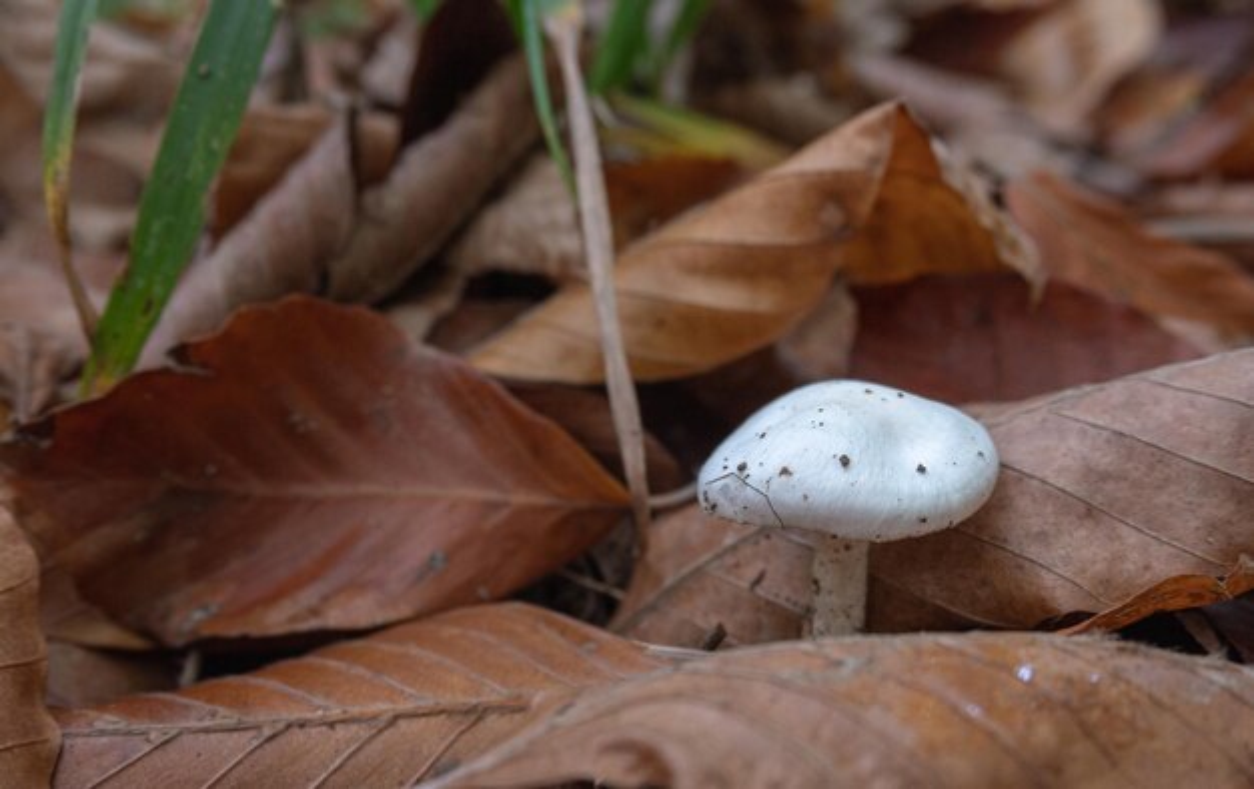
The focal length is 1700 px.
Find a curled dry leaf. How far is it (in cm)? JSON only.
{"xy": [772, 257], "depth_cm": 24.5}
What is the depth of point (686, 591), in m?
0.222
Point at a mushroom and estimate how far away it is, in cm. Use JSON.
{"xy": [850, 481], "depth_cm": 19.2}
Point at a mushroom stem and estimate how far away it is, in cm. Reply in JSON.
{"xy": [838, 587], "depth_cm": 21.0}
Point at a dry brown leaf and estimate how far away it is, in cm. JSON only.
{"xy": [1026, 543], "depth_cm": 20.4}
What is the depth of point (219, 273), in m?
0.267
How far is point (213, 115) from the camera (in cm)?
23.7
